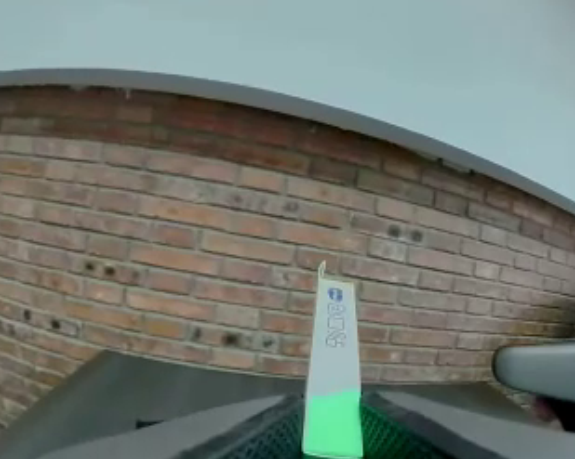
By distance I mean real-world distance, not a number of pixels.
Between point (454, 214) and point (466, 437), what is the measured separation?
827mm

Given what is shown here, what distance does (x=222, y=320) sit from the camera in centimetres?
69.4

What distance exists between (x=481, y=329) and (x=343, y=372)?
91.1cm

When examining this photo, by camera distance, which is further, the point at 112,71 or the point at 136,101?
the point at 136,101

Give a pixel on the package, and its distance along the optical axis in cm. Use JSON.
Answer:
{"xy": [332, 387], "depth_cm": 10.7}

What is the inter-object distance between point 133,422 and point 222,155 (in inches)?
24.20

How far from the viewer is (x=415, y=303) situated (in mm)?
731

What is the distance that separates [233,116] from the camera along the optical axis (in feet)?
2.320

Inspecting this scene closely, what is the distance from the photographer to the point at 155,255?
688 millimetres

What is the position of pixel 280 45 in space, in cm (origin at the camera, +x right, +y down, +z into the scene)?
(-2.6, -41.1, 58.0)

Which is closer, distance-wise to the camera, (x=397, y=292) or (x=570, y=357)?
(x=570, y=357)

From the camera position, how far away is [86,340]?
2.182 ft

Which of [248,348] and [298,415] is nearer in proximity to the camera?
[298,415]

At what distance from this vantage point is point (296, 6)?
583 mm

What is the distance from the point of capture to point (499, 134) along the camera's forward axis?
0.615 metres

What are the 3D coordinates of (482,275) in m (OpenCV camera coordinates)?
(0.614, 0.139, 0.749)

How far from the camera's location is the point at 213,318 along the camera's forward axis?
69.3 centimetres

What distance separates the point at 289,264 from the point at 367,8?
26.89 inches
